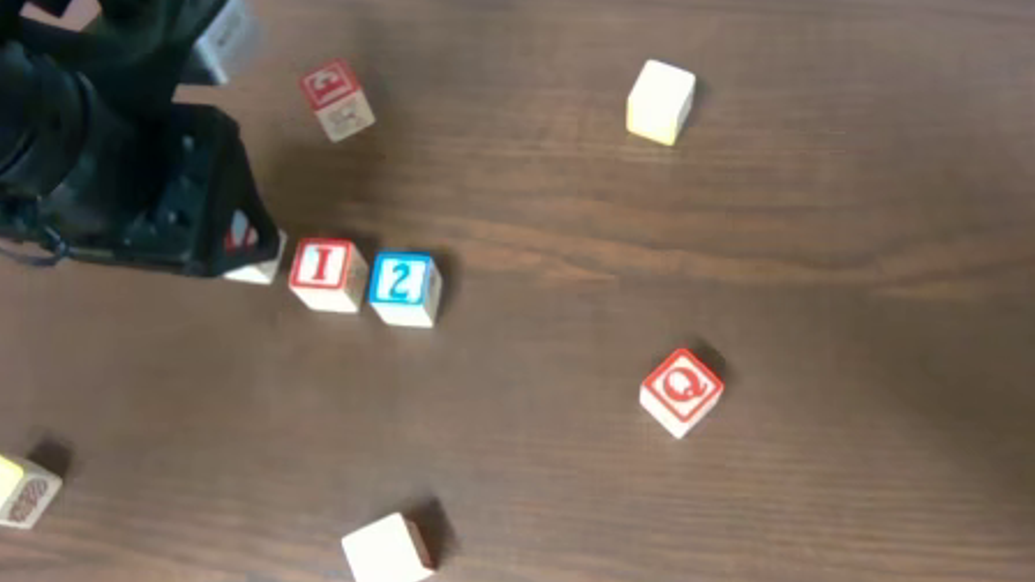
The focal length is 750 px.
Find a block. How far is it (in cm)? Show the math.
Position in the image: (682, 386)
Opposite edges: (656, 416), (706, 366)
Size in the image = √((706 - 656)² + (416 - 366)²) = 71 px
Physical size ≈ 3.6 cm
Depth = focal length · physical size / size in the image = 750 · 3.6 / 71 = 38.0 cm
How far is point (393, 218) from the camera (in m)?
0.444
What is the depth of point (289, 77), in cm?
47.9
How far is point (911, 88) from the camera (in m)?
0.450
